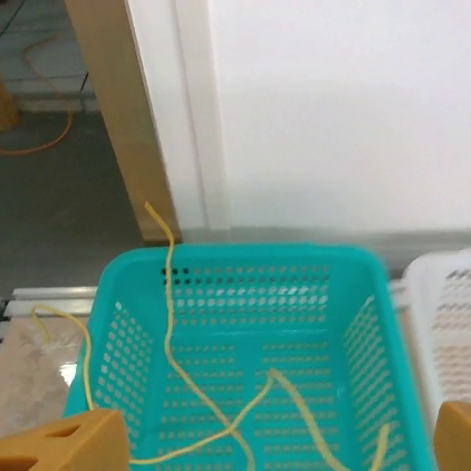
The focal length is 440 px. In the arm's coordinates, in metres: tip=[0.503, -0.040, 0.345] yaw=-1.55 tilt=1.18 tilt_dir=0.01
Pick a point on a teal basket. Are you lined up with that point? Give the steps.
Teal basket: pixel (306, 311)
Spot straight below the gripper: below the picture
Error right in the picture ≈ 0.036 m
Error up in the picture ≈ 0.234 m
Picture right, in the arm's axes = (cos(yaw), sin(yaw)) = (cos(-1.55), sin(-1.55)) = (0.021, -1.000)
Picture up, in the arm's axes = (-sin(yaw), cos(yaw)) = (1.000, 0.021)
Move = error right × picture right + error up × picture up = 0.036 × (0.021, -1.000) + 0.234 × (1.000, 0.021) = (0.235, -0.031) m
New position = tip + move = (0.503, -0.040) + (0.235, -0.031) = (0.738, -0.071) m
Distance to move = √(0.235² + (-0.031)²) = 0.237 m
Lined up (within 0.02 m)? 0.237 ≥ 0.02, so no
